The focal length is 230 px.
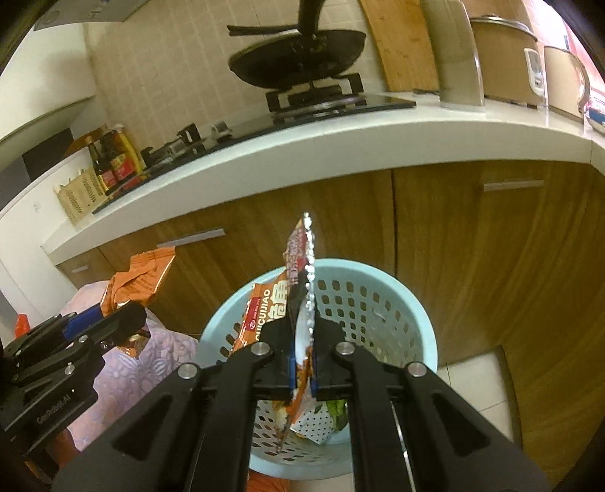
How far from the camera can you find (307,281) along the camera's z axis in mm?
82

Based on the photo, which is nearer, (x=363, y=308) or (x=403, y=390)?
(x=403, y=390)

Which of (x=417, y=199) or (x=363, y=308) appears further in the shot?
(x=363, y=308)

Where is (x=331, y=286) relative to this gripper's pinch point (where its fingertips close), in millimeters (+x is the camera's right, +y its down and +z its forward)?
(42, 18, 197)

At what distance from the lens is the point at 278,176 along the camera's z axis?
0.248 m

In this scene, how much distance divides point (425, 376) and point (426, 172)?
24.9cm

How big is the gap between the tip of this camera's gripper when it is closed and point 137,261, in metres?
0.136

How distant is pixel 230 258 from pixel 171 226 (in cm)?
11.0

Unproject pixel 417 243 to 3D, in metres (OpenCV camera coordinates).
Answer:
(0.169, -0.007, 0.310)

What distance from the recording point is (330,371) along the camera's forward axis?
0.071m

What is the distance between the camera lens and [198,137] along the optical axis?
525 millimetres

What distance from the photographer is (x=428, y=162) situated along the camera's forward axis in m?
0.219

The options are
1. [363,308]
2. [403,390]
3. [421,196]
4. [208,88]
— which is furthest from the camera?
[208,88]

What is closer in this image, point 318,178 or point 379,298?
point 318,178

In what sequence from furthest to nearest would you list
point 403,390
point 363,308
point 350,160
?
point 363,308, point 350,160, point 403,390

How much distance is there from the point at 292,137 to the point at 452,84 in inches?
9.12

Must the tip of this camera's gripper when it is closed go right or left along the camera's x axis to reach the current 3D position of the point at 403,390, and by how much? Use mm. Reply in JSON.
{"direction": "right", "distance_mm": 34}

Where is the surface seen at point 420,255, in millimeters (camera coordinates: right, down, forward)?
(184, 12, 324)

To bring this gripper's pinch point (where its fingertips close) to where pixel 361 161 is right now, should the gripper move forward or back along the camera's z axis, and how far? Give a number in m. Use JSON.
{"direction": "forward", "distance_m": 0.100}

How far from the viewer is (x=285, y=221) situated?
30.5cm

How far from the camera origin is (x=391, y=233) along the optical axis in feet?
0.998

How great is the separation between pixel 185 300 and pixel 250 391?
468mm

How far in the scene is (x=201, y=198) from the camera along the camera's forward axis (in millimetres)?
274

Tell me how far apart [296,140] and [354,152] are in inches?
2.44

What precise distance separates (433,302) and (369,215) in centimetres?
24.8

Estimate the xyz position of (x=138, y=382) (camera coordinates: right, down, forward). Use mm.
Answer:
(-195, 161, 192)

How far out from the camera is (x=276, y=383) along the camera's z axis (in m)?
0.067
